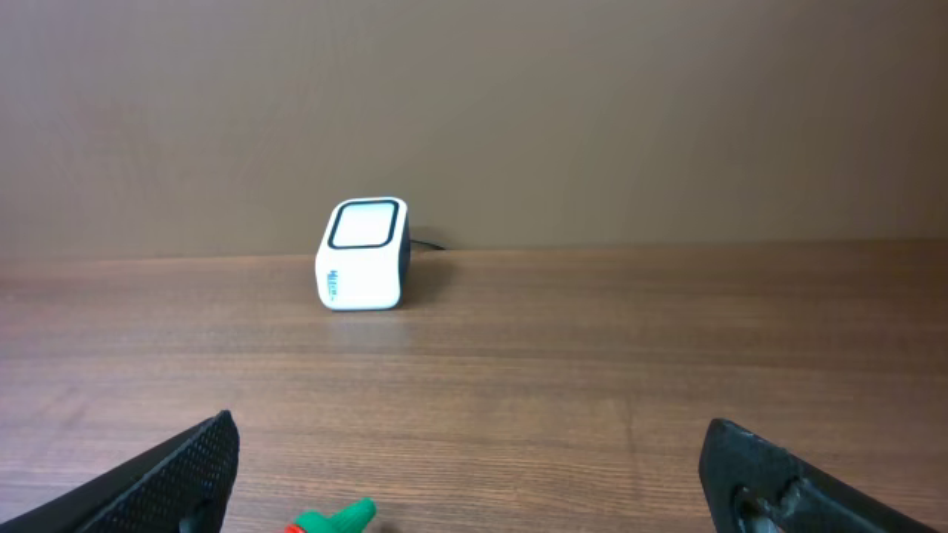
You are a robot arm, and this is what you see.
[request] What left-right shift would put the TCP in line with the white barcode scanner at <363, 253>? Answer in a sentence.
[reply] The lateral move that lines the hand up with the white barcode scanner at <363, 253> is 11.3 cm left.
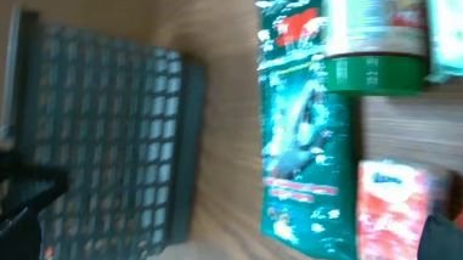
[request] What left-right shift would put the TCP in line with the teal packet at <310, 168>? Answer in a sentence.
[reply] The lateral move that lines the hand up with the teal packet at <310, 168> is 7.1 cm right.
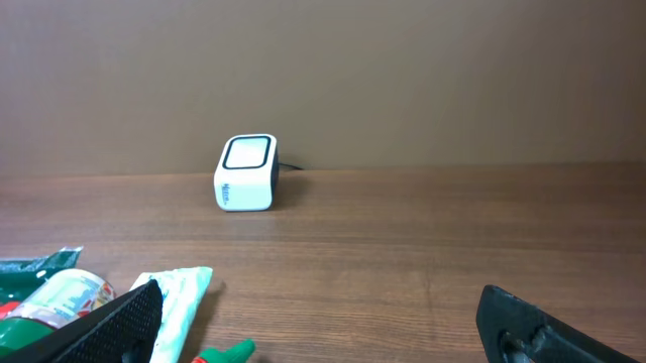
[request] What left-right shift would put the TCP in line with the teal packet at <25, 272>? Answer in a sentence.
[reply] The lateral move that lines the hand up with the teal packet at <25, 272> is 33.9 cm left.
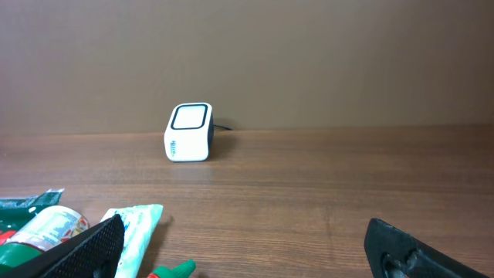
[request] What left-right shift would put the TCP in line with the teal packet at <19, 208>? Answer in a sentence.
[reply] The lateral move that lines the hand up with the teal packet at <19, 208> is 34.0 cm left.
